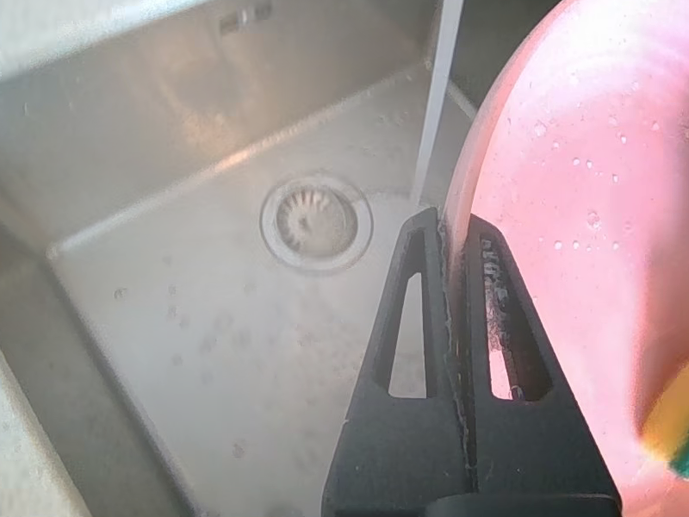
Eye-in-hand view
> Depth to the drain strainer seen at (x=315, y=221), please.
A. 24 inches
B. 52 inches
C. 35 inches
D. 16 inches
A
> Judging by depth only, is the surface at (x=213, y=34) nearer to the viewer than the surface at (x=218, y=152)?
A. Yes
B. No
A
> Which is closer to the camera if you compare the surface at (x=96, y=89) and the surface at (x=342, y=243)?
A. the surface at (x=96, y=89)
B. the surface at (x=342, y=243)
A
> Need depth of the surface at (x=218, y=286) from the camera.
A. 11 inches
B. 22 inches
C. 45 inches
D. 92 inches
B
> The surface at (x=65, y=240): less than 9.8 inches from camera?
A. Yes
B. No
B
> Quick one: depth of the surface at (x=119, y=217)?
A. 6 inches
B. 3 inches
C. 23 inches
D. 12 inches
C
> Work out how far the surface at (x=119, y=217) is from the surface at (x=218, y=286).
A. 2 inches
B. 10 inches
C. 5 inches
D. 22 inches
C
